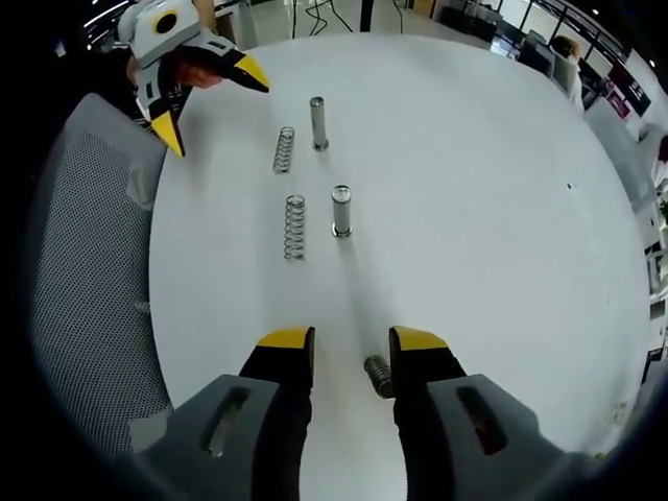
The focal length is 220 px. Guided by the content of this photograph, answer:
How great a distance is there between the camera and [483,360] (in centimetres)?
14.1

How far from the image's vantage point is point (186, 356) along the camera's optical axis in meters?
0.14

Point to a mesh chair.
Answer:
(88, 261)

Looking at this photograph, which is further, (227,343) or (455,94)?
(455,94)

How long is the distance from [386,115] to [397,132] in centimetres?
3.5

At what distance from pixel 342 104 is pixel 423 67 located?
0.23 m

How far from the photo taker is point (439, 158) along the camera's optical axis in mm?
223

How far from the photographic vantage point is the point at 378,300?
6.41 inches

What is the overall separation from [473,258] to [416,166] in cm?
11.0

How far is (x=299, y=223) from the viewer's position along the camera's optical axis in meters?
0.18

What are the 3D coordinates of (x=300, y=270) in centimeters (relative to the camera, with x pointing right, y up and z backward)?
(-3.3, -2.3, -17.0)

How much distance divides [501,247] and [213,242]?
0.916 feet

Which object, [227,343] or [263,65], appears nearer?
[227,343]

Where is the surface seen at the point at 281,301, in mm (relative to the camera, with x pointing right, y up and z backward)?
(-47, -46, -160)

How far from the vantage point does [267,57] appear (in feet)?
1.04

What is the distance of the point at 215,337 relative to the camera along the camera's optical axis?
0.478 ft

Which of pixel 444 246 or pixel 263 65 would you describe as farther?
pixel 263 65

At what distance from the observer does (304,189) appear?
199 millimetres
